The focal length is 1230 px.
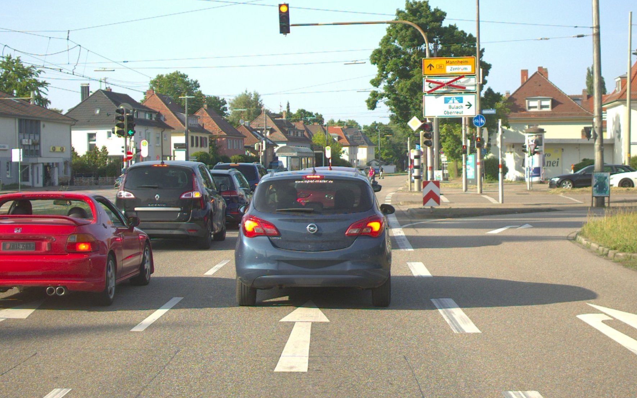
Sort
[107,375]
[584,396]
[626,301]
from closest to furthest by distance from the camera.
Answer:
[584,396]
[107,375]
[626,301]

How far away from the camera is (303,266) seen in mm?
12965

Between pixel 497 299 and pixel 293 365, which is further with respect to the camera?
pixel 497 299

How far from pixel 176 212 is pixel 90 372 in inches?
523

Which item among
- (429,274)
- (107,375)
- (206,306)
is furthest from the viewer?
(429,274)

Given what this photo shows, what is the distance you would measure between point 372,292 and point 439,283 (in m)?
2.96

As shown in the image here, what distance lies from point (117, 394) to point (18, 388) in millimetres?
759

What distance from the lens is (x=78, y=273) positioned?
41.1 ft

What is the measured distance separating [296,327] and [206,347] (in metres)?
1.38

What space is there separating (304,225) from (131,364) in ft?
12.5

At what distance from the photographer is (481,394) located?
8.34m

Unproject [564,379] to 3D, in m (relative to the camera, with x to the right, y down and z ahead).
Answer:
(1.78, 1.30, 8.90)

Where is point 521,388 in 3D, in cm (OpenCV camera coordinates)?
(139, 129, 845)

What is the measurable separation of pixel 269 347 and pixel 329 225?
106 inches

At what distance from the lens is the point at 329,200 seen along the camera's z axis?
13.0 meters

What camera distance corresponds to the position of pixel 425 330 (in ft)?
38.1

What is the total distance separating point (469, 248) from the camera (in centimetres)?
2298

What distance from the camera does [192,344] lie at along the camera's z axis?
1060 centimetres

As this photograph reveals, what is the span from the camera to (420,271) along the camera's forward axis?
1804 cm

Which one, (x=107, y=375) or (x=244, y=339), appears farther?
(x=244, y=339)

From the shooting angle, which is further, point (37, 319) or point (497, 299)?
point (497, 299)

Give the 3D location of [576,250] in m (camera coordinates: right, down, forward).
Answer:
(4.78, 0.95, 22.83)

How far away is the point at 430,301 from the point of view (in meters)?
14.0
